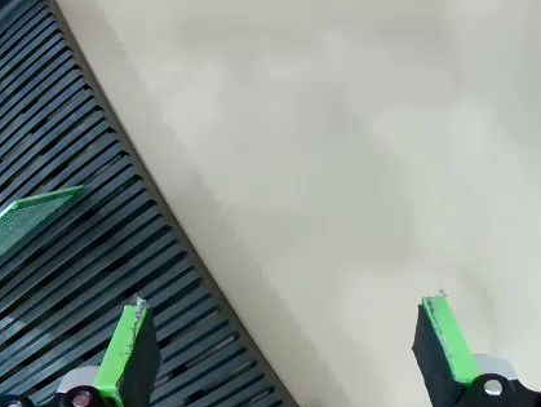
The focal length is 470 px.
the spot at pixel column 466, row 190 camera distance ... 9.3in.
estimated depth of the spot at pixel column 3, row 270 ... 9.9in.
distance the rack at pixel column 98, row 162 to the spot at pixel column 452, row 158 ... 7.6in.
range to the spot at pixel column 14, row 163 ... 10.0in.
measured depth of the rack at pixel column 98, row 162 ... 9.7in.
